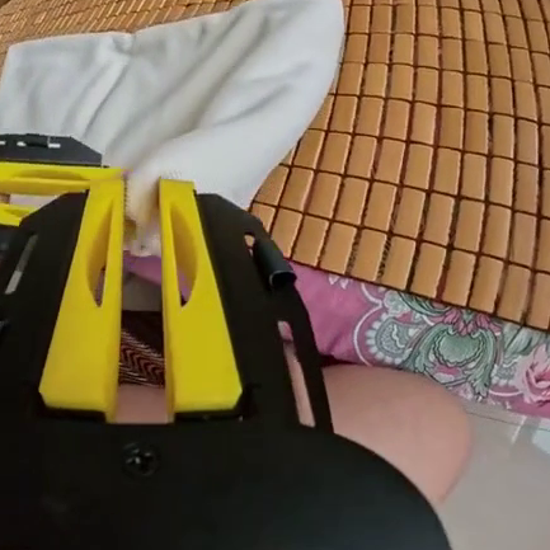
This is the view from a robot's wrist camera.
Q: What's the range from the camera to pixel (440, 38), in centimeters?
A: 31.2 centimeters or so.
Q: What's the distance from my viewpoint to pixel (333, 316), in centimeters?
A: 32.5 centimeters from the camera.
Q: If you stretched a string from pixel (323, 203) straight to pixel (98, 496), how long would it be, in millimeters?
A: It comes to 309 millimeters.
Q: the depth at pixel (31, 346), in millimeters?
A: I'd estimate 60 millimeters.
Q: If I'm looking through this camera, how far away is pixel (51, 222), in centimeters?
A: Around 8.1 centimeters.
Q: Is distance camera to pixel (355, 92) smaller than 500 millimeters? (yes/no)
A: Yes.
